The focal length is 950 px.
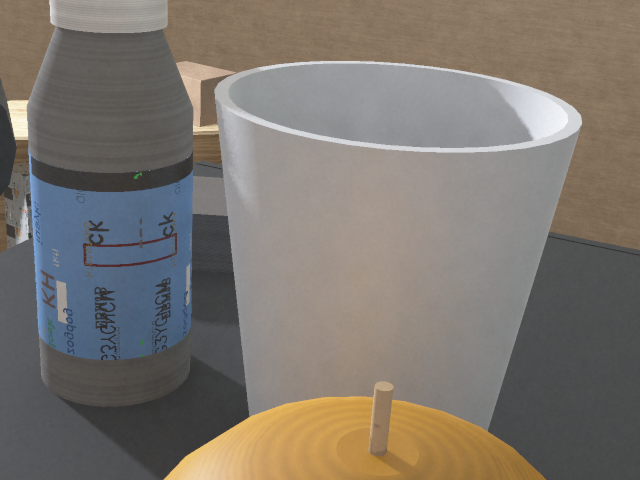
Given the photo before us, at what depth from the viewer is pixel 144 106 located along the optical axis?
242mm

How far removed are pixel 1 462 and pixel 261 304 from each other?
0.086 metres

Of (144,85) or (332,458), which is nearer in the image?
(332,458)

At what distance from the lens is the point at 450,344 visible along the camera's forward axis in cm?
20.2

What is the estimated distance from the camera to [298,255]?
0.195 m

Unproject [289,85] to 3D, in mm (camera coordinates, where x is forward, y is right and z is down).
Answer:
(242, -8, -39)

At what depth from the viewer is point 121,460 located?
9.67 inches

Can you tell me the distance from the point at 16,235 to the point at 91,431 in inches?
55.52

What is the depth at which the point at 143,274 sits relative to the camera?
0.842 ft

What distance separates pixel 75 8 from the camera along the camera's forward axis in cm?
23.5

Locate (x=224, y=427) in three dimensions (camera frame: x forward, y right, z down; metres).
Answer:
(0.262, -0.026, 0.052)

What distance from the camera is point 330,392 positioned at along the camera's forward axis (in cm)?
20.8

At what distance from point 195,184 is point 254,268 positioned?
179mm

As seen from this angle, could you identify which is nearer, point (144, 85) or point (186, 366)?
point (144, 85)

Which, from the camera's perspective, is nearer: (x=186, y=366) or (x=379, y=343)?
(x=379, y=343)

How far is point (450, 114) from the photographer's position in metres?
0.249

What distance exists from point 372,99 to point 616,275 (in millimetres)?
172
